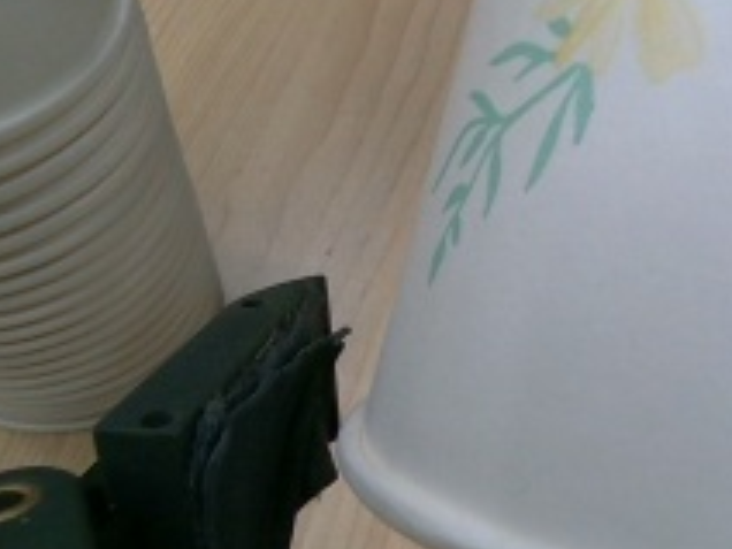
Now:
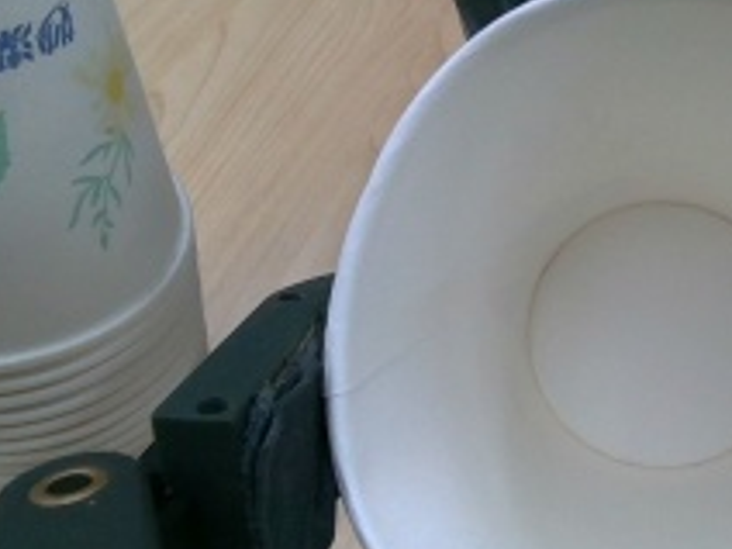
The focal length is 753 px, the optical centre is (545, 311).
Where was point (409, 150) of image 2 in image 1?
moved
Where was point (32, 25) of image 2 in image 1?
out of view
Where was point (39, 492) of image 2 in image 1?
on the gripper
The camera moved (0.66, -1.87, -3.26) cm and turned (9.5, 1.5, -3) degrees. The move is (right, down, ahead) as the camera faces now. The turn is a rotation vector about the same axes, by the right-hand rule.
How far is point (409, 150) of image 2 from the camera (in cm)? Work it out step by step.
Same point in image 1: it moved, so can't triangulate
Estimated depth ≈ 8.3 cm
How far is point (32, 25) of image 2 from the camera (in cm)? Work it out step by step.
Same point in image 1: out of view, so can't triangulate
Estimated depth ≈ 11.0 cm
